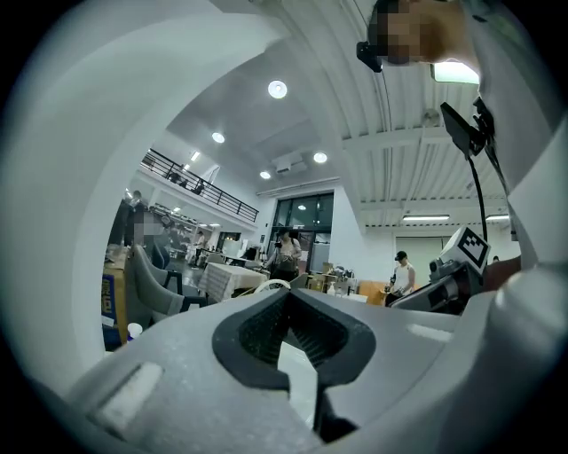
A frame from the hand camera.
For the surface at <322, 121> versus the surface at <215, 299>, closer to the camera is the surface at <322, 121>.
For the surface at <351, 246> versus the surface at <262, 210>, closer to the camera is the surface at <351, 246>.
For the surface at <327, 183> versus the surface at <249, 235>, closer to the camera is the surface at <327, 183>.
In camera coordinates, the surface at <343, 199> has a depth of 5.28 meters.
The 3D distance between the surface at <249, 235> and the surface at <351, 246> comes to 5.01 meters.
